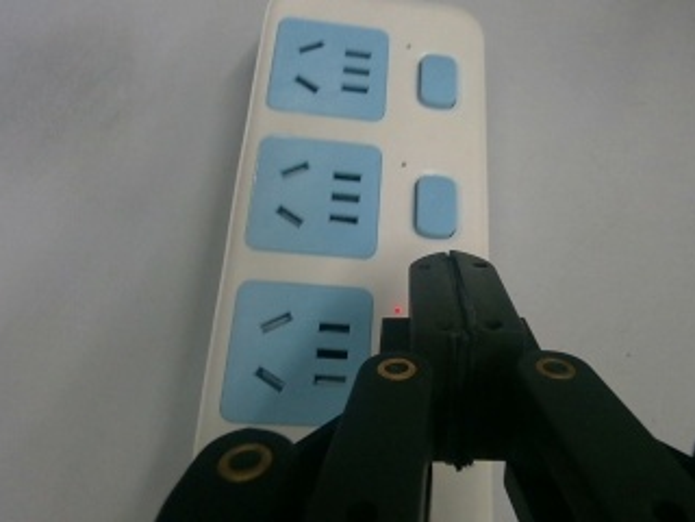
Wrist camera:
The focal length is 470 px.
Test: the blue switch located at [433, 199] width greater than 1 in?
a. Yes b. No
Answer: b
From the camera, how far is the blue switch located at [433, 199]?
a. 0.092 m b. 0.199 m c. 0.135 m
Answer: c
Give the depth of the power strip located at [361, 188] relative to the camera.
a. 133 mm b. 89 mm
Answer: a
